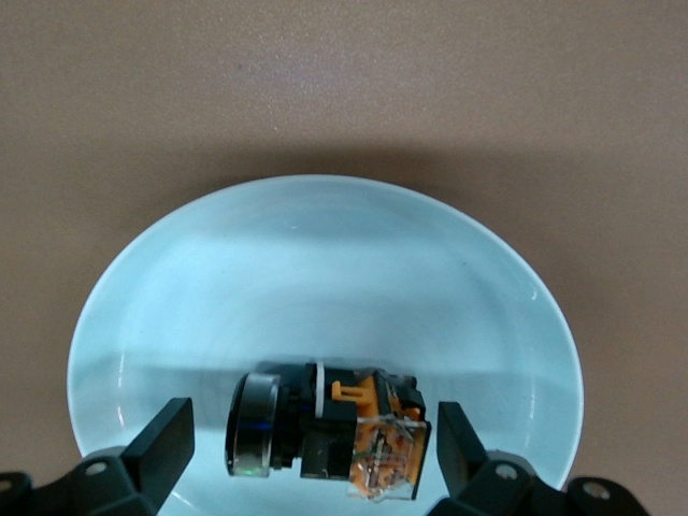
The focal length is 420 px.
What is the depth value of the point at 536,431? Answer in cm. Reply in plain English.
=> From the lens, the point at 536,431 is about 15.5cm away.
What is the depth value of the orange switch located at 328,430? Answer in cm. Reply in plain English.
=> From the lens, the orange switch located at 328,430 is about 13.6cm away.
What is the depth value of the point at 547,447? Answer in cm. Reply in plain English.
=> From the lens, the point at 547,447 is about 15.3cm away.
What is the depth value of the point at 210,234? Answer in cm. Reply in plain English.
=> From the lens, the point at 210,234 is about 14.3cm away.
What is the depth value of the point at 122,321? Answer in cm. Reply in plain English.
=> From the lens, the point at 122,321 is about 15.0cm away.
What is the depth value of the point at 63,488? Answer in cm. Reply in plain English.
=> From the lens, the point at 63,488 is about 10.1cm away.
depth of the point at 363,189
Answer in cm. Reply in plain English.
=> The distance from the camera to the point at 363,189 comes out to 12.8cm.
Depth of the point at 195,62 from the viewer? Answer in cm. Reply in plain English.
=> Looking through the camera, the point at 195,62 is about 13.2cm away.
